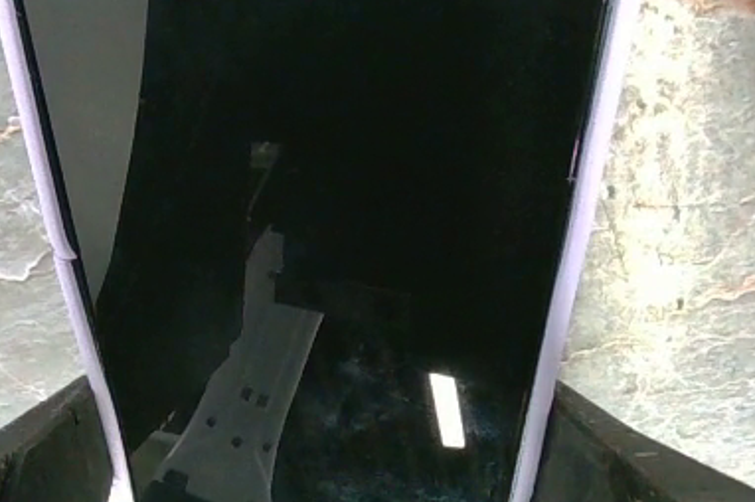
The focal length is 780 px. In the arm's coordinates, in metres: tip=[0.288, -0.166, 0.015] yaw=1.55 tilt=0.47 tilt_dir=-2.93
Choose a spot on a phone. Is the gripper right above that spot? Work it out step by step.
Phone: pixel (336, 113)
Going straight down, the gripper lands at: (318, 391)
Error right in the image ≈ 0.007 m
Error up in the image ≈ 0.059 m
Image right, in the arm's axes = (cos(yaw), sin(yaw)) = (cos(1.55), sin(1.55)) = (0.021, 1.000)
Image up, in the arm's axes = (-sin(yaw), cos(yaw)) = (-1.000, 0.021)
Move = error right · image right + error up · image up = 0.007 · (0.021, 1.000) + 0.059 · (-1.000, 0.021) = (-0.059, 0.008) m
Target = tip + move = (0.288, -0.166) + (-0.059, 0.008) = (0.229, -0.158) m
Distance to move = √((-0.059)² + 0.008²) = 0.060 m
Lined up (within 0.02 m)? 0.060 ≥ 0.02, so no
